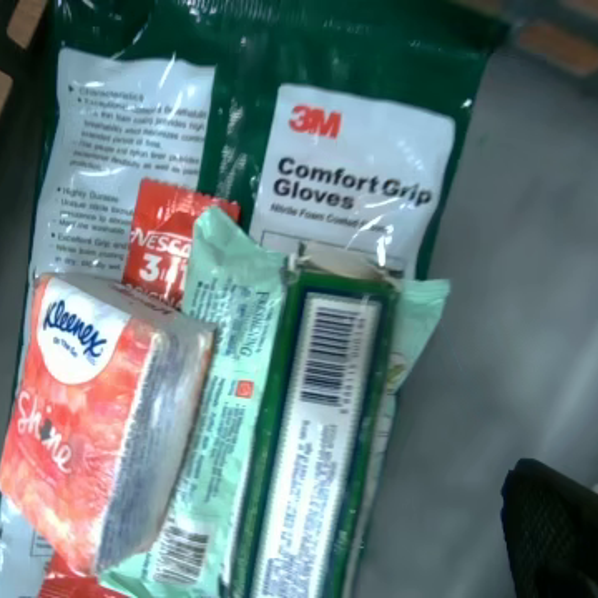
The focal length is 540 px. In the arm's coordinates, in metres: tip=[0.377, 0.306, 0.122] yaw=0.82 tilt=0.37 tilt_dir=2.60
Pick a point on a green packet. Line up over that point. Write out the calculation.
Green packet: at (314, 439)
Going straight down, the gripper lands at: (242, 393)
Error right in the picture ≈ 0.019 m
Error up in the picture ≈ -0.004 m
Picture right, in the arm's axes = (cos(yaw), sin(yaw)) = (cos(0.82), sin(0.82)) = (0.682, 0.731)
Picture up, in the arm's axes = (-sin(yaw), cos(yaw)) = (-0.731, 0.682)
Move = error right × picture right + error up × picture up = 0.019 × (0.682, 0.731) + (-0.004) × (-0.731, 0.682) = (0.016, 0.011) m
New position = tip + move = (0.377, 0.306) + (0.016, 0.011) = (0.393, 0.317) m
Length of the move = √(0.016² + 0.011²) = 0.019 m
Lined up to begin with (within 0.02 m)? 0.019 < 0.02, so yes
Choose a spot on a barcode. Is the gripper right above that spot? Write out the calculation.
Barcode: at (181, 555)
Going straight down, the gripper lands at: (242, 393)
Error right in the picture ≈ -0.018 m
Error up in the picture ≈ -0.052 m
Picture right, in the arm's axes = (cos(yaw), sin(yaw)) = (cos(0.82), sin(0.82)) = (0.682, 0.731)
Picture up, in the arm's axes = (-sin(yaw), cos(yaw)) = (-0.731, 0.682)
Move = error right × picture right + error up × picture up = -0.018 × (0.682, 0.731) + (-0.052) × (-0.731, 0.682) = (0.026, -0.049) m
New position = tip + move = (0.377, 0.306) + (0.026, -0.049) = (0.403, 0.257) m
Length of the move = √(0.026² + (-0.049)²) = 0.055 m
Lined up (within 0.02 m)? 0.055 ≥ 0.02, so no
